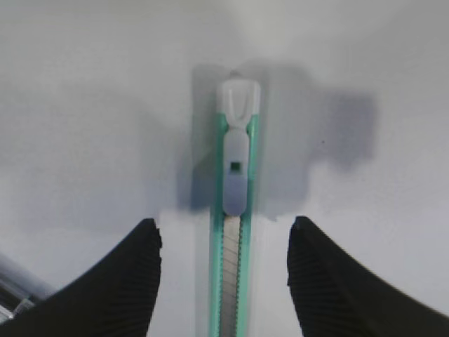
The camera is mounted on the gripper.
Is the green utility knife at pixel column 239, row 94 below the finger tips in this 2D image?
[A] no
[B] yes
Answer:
[A] no
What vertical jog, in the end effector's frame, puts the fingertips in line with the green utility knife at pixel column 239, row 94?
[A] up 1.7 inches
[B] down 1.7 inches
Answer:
[A] up 1.7 inches
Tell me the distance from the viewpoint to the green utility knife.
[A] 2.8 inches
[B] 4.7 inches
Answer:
[B] 4.7 inches
